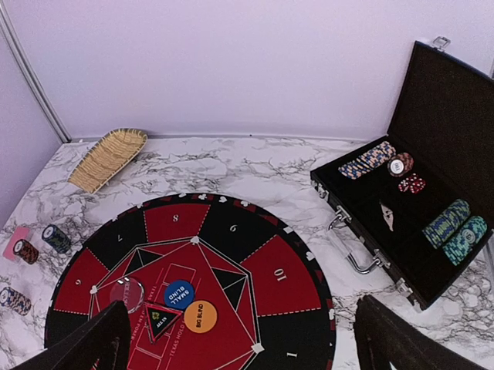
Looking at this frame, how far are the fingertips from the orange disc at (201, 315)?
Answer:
29 centimeters
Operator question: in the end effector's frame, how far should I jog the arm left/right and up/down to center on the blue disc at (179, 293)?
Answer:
left by 9 centimeters, then down by 22 centimeters
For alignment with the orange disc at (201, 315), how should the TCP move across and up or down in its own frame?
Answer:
left by 6 centimeters, then down by 23 centimeters
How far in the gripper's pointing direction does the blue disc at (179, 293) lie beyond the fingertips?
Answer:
20 centimeters
